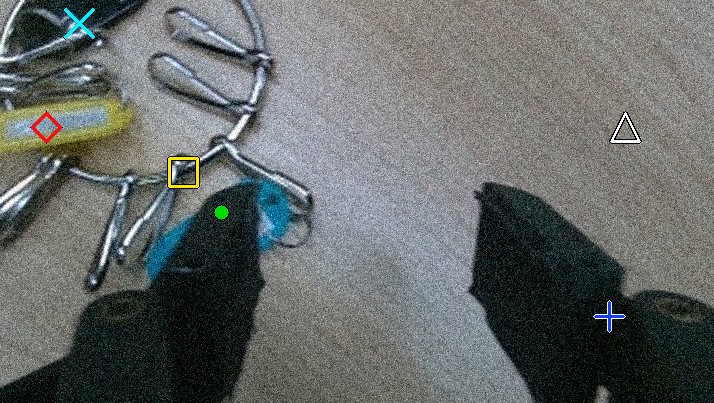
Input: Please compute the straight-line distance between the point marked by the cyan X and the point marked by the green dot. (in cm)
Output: 11.4
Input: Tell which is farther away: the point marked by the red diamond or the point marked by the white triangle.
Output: point marked by the white triangle
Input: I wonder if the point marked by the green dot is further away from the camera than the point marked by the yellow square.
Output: No.
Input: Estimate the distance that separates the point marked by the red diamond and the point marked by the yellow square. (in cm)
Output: 4.1
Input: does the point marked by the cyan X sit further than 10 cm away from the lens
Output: Yes.
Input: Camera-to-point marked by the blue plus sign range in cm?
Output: 7.2
